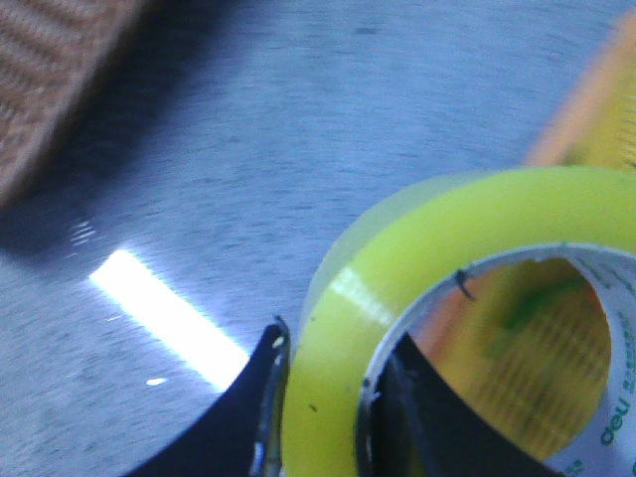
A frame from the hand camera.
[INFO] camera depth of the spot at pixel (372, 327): 8.5 centimetres.
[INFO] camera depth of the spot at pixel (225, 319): 27.1 centimetres.
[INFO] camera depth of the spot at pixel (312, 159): 28.4 centimetres.
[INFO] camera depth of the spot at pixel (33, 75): 28.5 centimetres.
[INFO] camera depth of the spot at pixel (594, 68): 28.3 centimetres.
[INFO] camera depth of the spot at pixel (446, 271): 8.3 centimetres.
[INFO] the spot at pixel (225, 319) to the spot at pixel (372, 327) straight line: 19.9 centimetres.
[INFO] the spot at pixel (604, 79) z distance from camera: 21.2 centimetres.
